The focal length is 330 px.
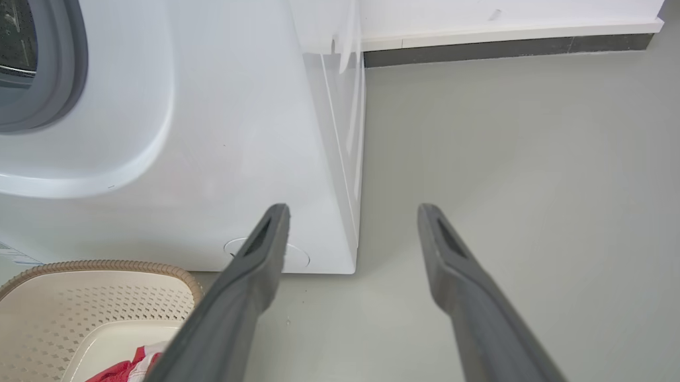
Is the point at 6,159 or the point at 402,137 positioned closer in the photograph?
the point at 6,159

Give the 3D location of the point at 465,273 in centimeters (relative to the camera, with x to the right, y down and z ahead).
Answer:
(3.2, 2.1, 8.0)

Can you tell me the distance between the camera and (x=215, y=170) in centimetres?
30.0

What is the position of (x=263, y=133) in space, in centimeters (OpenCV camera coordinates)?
(-6.1, -4.6, 26.1)

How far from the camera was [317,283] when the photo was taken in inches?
19.89

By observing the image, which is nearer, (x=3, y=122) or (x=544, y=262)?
(x=3, y=122)

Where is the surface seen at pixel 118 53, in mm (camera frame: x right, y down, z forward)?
(-163, -101, 237)

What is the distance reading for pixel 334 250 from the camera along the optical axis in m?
0.414

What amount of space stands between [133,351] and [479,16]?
936 millimetres

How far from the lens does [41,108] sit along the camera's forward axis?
279mm

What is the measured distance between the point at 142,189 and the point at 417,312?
0.378 m

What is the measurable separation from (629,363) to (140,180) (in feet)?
1.988

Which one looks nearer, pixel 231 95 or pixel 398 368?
pixel 231 95

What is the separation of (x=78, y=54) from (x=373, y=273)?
0.428m

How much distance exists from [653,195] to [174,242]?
75.2 centimetres

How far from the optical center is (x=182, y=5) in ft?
0.607

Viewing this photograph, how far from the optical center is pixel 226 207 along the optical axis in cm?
35.2

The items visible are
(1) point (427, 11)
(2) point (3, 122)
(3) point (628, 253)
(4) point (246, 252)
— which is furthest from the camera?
(1) point (427, 11)

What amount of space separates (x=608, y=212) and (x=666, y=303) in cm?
15.3

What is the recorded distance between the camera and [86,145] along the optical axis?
32.1 centimetres

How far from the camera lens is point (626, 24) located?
691mm

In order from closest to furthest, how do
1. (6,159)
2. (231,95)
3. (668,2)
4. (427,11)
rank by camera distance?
(231,95), (6,159), (427,11), (668,2)

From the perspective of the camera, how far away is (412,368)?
16.17 inches
